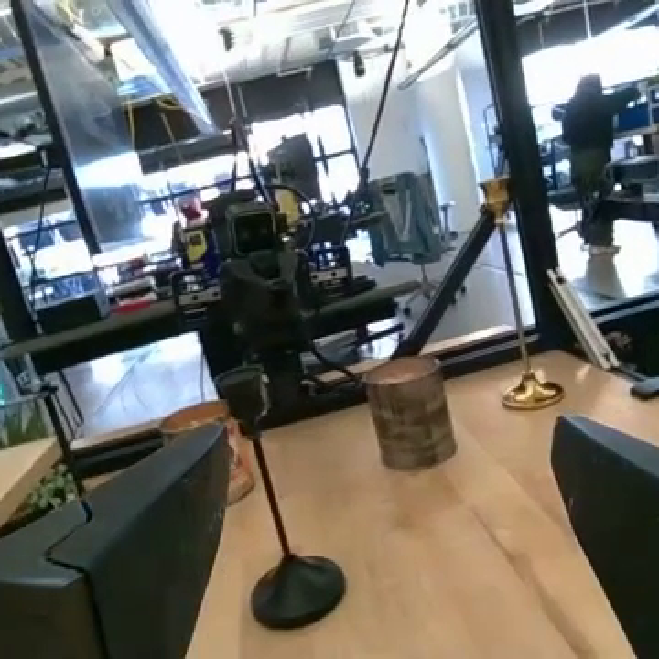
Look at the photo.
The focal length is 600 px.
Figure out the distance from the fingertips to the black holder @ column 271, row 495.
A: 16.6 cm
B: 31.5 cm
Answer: B
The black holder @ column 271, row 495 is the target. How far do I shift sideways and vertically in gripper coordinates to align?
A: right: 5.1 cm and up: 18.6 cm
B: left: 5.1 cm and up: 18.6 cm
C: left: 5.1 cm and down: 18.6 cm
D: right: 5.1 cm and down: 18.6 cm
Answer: C
